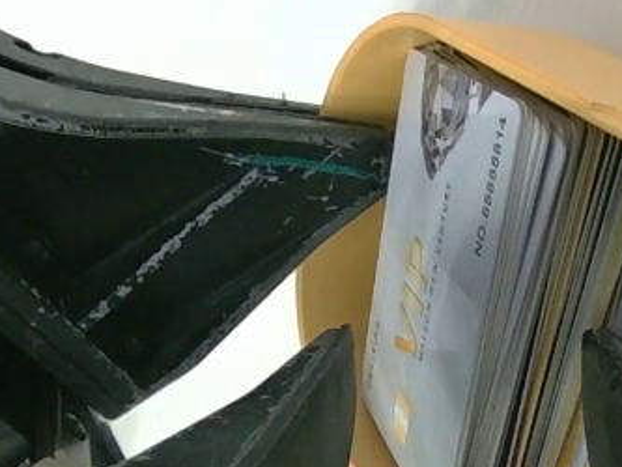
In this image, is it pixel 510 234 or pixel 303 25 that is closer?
pixel 510 234

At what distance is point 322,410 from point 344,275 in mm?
90

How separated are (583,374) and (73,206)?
0.103m

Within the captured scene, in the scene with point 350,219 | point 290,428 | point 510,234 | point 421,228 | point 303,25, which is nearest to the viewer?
point 290,428

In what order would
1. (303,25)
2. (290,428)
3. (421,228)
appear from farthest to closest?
1. (303,25)
2. (421,228)
3. (290,428)

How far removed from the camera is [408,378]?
0.171 m

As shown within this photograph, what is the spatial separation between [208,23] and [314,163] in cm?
16.3

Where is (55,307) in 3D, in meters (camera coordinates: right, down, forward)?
(-0.047, 0.014, 0.164)

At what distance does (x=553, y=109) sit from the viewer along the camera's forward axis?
0.131 m

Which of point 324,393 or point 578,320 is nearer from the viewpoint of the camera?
point 324,393

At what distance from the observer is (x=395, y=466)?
18.4 cm

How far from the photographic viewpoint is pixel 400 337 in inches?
6.77

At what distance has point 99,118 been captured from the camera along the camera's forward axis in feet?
0.519

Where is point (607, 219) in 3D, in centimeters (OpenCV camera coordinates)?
(5.0, -0.2, 13.1)

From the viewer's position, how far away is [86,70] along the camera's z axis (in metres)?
0.178

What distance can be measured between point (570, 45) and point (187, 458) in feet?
0.364

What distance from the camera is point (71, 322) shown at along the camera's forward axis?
0.166m

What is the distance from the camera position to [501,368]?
0.481 feet

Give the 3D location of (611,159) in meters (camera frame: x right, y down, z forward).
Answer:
(0.050, -0.012, 0.127)

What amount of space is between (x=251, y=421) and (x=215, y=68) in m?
0.241

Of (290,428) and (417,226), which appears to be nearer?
(290,428)

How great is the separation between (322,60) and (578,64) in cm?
13.2

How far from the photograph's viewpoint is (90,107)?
0.528ft
